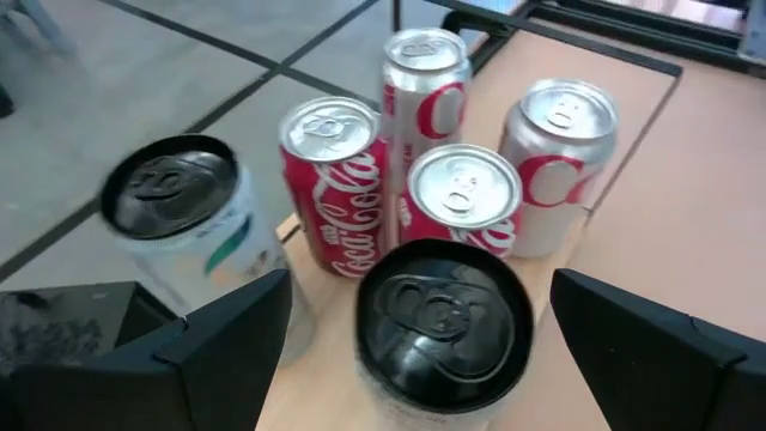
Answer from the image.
- For the fingers to point straight at the black-topped can, how much horizontal and vertical travel is needed?
- Right by 7 millimeters and down by 13 millimeters
- How deep is the black-topped can relative to the fingertips, in the gripper's pointing direction?
- 6 millimeters
